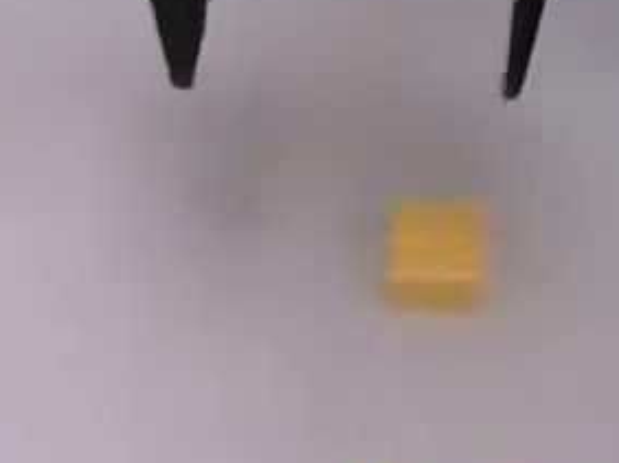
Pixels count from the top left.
**From this photo, how wide is the small block?
[A] 36 mm
[B] 139 mm
[C] 71 mm**
[A]

**The small block is how far from the camera?
[A] 303 mm
[B] 635 mm**
[A]

